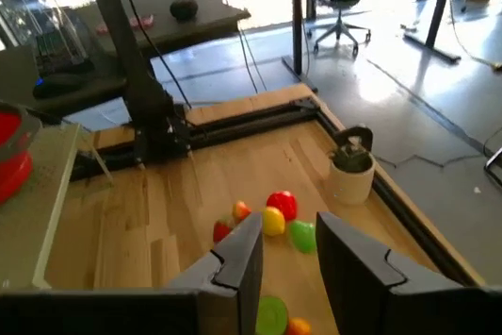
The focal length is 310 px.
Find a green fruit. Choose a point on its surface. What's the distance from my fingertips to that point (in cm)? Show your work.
Where the fingertips would meet: at (294, 221), depth ≈ 10.9 cm
Green fruit: at (301, 229), depth ≈ 48.5 cm
Forward = object depth - fingertip depth = 48.5 - 10.9 = 37.6 cm
Right of the fingertips ≈ 4.8 cm
Down from the fingertips ≈ 7.7 cm
Distance = √(forward² + right² + down²) = √(37.6² + 4.8² + 7.7²) = 38.7 cm
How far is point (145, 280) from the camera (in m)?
0.463
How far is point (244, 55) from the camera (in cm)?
306.8
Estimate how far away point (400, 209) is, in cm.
50.7
